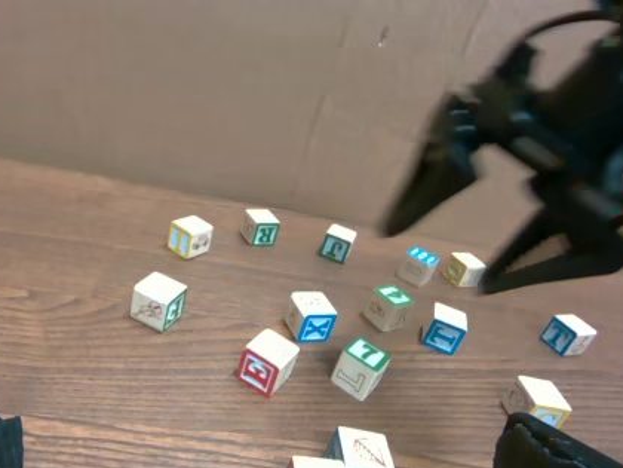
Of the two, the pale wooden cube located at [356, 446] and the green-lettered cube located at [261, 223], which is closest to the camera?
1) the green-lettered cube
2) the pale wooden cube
2)
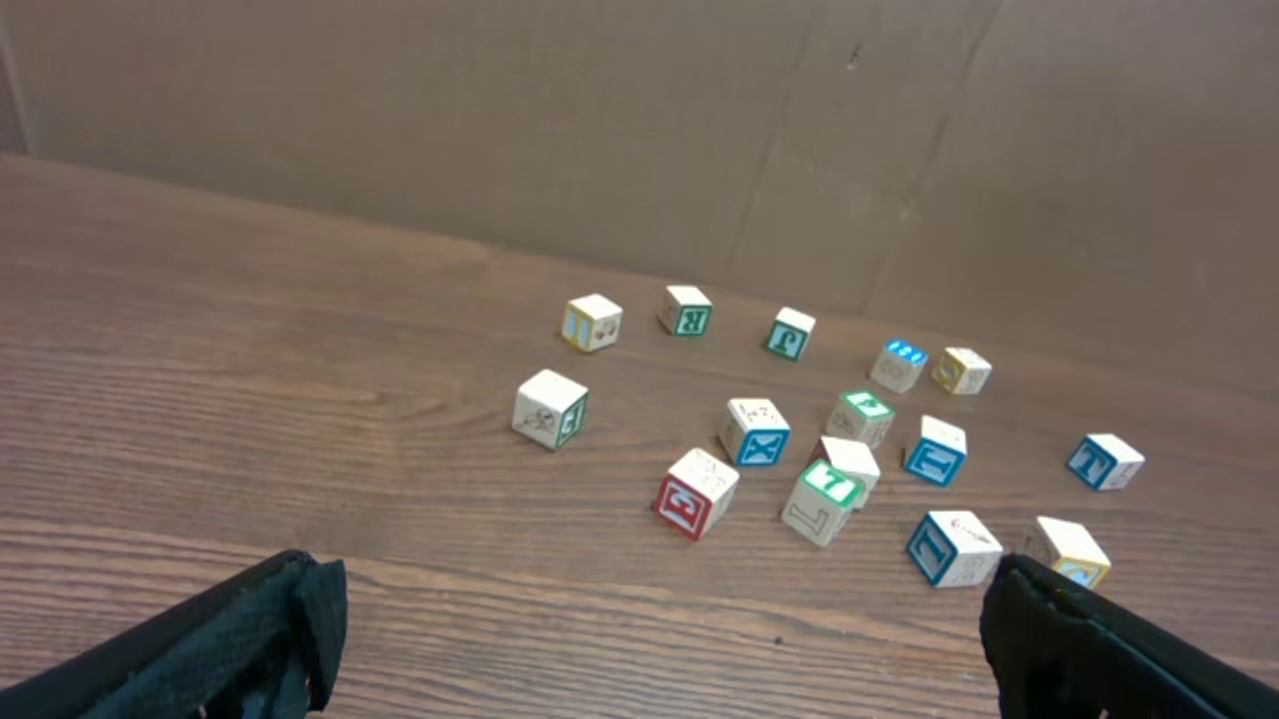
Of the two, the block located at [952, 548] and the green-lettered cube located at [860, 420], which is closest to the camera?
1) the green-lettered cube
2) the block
2)
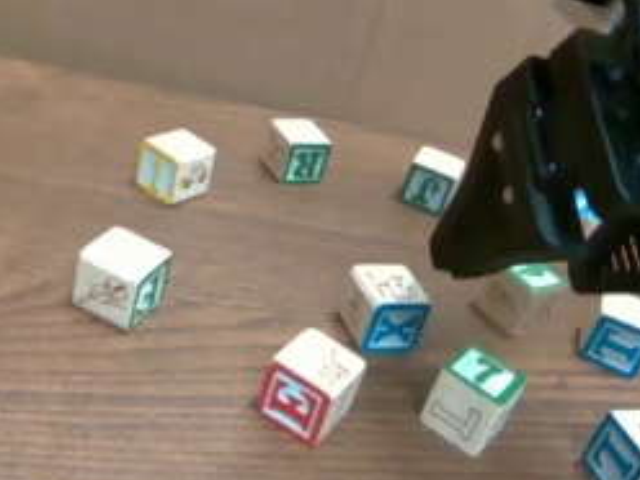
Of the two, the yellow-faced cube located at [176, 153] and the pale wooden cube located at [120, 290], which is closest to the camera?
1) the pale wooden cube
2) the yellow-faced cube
1)
